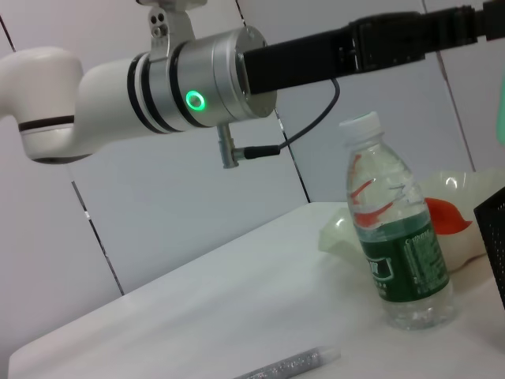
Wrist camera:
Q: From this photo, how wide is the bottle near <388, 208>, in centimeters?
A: 5.7 centimeters
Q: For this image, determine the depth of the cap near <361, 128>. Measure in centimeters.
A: 36.6 centimeters
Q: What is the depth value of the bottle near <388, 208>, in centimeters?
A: 36.8 centimeters
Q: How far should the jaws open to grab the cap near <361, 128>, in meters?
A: 0.018 meters
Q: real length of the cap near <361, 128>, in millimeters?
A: 28 millimeters
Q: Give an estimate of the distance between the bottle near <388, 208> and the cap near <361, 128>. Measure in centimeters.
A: 6.5 centimeters
